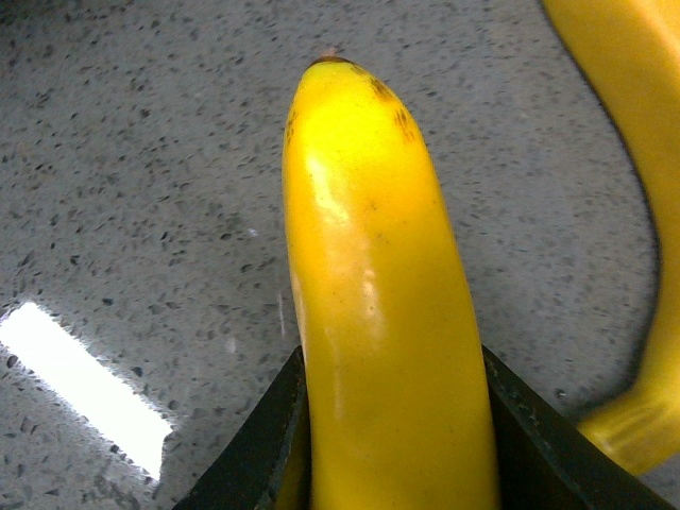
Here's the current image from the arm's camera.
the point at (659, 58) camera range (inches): 5.1
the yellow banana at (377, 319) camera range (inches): 2.8
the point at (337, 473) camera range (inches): 2.8
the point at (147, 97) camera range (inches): 4.7
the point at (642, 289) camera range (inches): 5.5
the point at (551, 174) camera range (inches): 5.6
